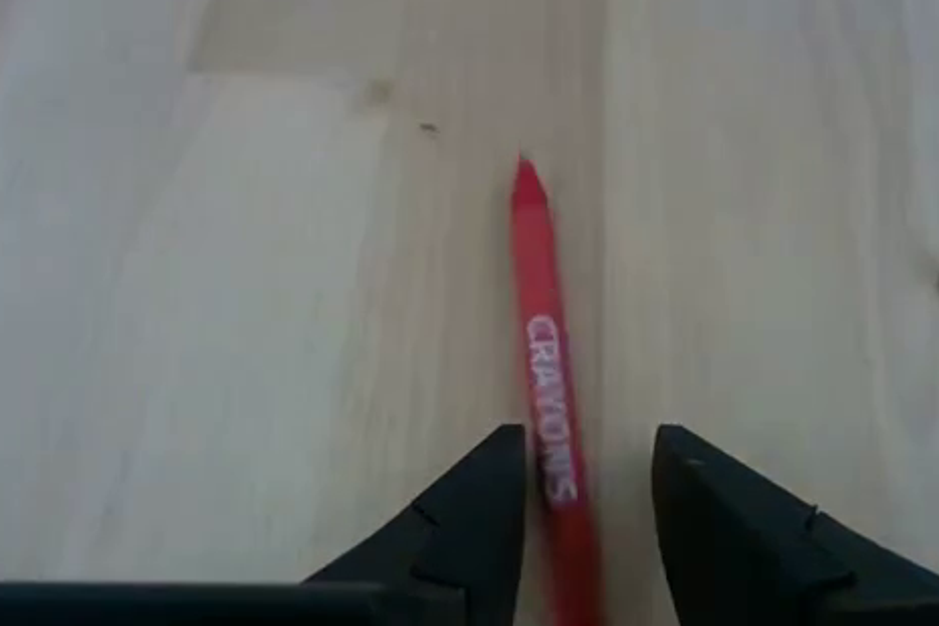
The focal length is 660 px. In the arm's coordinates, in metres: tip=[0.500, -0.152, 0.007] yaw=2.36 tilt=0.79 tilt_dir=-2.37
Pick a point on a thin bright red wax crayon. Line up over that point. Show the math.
Thin bright red wax crayon: pixel (558, 457)
Where the gripper would land: (586, 451)
Offset right in the image ≈ -0.005 m
Offset up in the image ≈ -0.001 m
Image right, in the arm's axes = (cos(yaw), sin(yaw)) = (cos(2.36), sin(2.36)) = (-0.710, 0.704)
Image up, in the arm's axes = (-sin(yaw), cos(yaw)) = (-0.704, -0.710)
Move = offset right × image right + offset up × image up = -0.005 × (-0.710, 0.704) + (-0.001) × (-0.704, -0.710) = (0.004, -0.003) m
Target = tip + move = (0.500, -0.152) + (0.004, -0.003) = (0.504, -0.155) m
Distance to move = √(0.004² + (-0.003)²) = 0.005 m
Lined up to begin with (within 0.02 m)? 0.005 < 0.02, so yes
